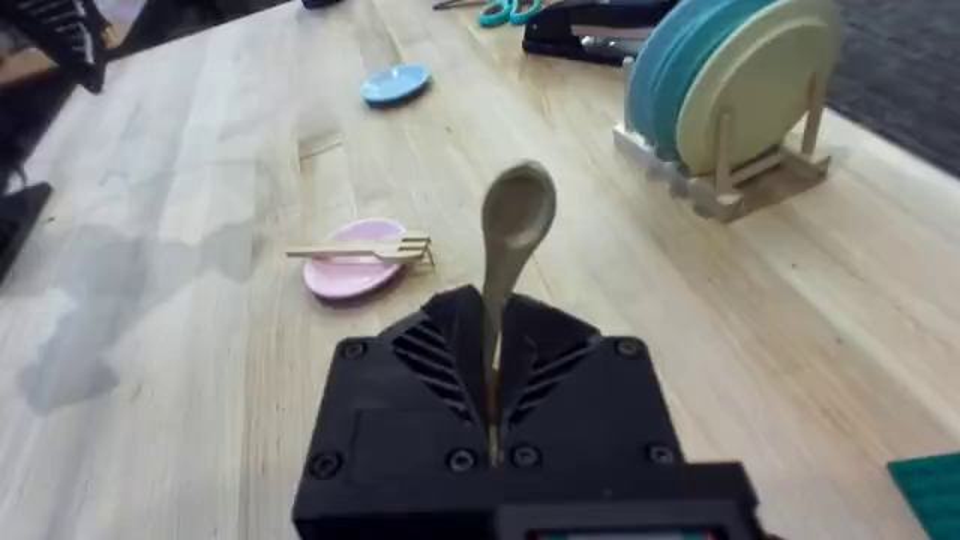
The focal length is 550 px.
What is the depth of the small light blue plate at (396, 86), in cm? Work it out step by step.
True size ≈ 7.5 cm
Edge pixels: (364, 97), (427, 70)
Apparent size = √((427 − 364)² + (97 − 70)²) = 69 px
Depth = focal length × true size / apparent size = 550 × 7.5 / 69 = 59.8 cm
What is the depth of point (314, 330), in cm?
36.3
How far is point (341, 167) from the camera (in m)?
0.509
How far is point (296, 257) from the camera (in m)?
0.426
